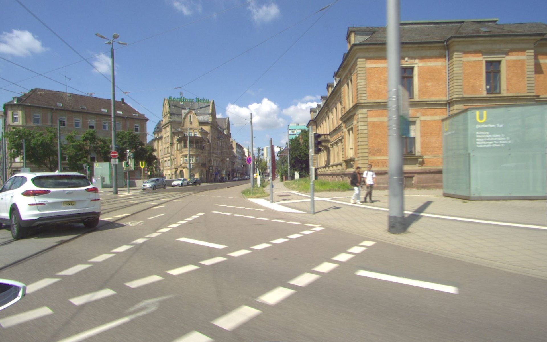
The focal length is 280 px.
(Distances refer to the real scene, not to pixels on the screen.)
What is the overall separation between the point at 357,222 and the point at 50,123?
2673 inches

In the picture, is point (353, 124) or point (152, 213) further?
point (353, 124)

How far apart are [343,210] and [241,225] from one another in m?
4.79

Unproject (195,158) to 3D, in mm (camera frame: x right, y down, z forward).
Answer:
(-21356, -4539, 75953)

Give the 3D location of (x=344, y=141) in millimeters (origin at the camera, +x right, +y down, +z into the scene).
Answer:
(6824, -3256, 27044)

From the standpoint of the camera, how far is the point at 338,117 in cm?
3283

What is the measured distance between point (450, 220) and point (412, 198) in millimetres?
6460

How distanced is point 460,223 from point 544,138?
8570 mm

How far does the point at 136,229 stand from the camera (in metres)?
7.84

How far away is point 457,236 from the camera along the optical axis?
272 inches

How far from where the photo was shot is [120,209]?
41.6 ft

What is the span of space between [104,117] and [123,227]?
2601 inches

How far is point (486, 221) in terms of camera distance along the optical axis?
844 cm

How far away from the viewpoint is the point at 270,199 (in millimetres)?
17840

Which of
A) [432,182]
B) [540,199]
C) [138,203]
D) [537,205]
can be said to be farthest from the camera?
[432,182]

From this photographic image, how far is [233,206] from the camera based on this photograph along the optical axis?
14138 mm

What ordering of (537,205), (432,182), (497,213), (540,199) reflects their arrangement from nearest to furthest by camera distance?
1. (497,213)
2. (537,205)
3. (540,199)
4. (432,182)

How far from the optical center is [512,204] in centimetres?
1157

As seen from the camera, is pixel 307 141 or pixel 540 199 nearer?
pixel 540 199

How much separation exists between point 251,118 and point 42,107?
51912mm

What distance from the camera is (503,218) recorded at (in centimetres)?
874

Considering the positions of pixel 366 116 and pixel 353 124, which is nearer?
pixel 366 116

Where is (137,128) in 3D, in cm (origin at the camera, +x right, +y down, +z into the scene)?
(-3530, -1182, 7256)
